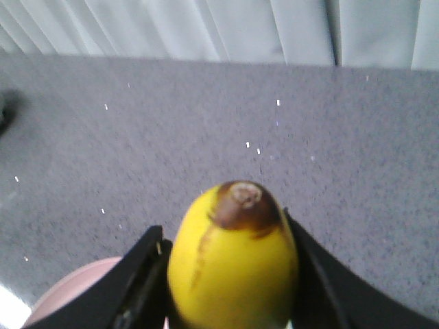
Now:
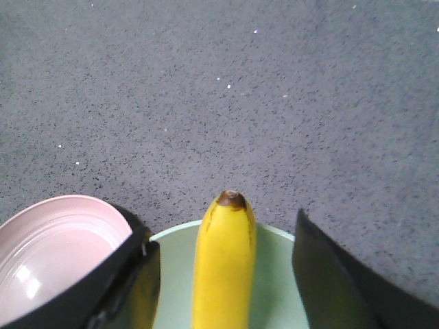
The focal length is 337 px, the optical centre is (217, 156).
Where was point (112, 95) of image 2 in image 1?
[150, 163]
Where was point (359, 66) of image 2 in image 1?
[379, 129]
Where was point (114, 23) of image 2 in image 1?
[150, 100]
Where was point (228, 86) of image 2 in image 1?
[258, 151]
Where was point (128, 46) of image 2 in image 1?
[163, 119]
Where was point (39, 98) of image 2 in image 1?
[83, 168]
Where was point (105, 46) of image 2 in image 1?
[142, 119]
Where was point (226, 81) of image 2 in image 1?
[255, 147]
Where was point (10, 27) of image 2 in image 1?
[55, 106]
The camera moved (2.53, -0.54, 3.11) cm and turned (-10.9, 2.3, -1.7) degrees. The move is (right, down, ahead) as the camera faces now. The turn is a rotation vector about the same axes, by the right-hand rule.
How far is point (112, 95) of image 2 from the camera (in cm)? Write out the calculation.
In image 1: (150, 163)
Lens distortion: small
Corrected for the turn = (150, 163) rotated by (10.9, -2.3, 1.7) degrees = (135, 96)
Shift in x = 135 - 112 = 23 px
Pixels from centre = 135 - 217 = -82 px
Depth = (focal length × move right - pixels from centre × move ahead) / shift = (337 × 2.53 - (-82) × 3.11) / 23 = (852.61 - (-255.02)) / 23 = 1107.63 / 23 = 48.2 cm
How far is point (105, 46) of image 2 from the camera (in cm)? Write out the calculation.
In image 1: (142, 119)
Lens distortion: small
Corrected for the turn = (142, 119) rotated by (10.9, -2.3, 1.7) degrees = (126, 49)
Shift in x = 126 - 105 = 21 px
Pixels from centre = 126 - 217 = -91 px
Depth = (focal length × move right - pixels from centre × move ahead) / shift = (337 × 2.53 - (-91) × 3.11) / 21 = (852.61 - (-283.01)) / 21 = 1135.62 / 21 = 54.1 cm
